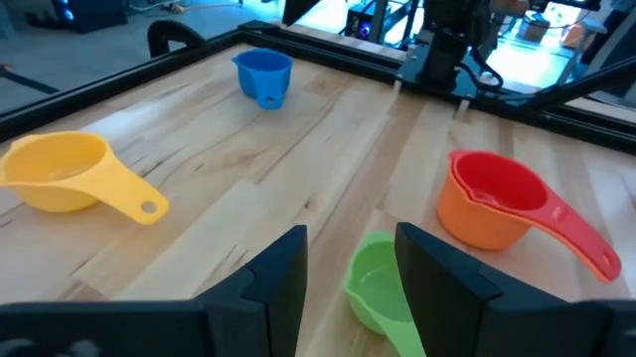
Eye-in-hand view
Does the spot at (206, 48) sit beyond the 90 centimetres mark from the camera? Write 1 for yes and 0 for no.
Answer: 0
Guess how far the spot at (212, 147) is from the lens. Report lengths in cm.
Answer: 35.7 centimetres.
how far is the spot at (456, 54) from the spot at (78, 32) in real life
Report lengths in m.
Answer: 3.545 metres.
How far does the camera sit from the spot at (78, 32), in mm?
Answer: 2846 millimetres.
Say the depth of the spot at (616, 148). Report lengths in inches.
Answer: 17.4 inches.
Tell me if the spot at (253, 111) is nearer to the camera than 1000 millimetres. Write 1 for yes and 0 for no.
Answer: 1
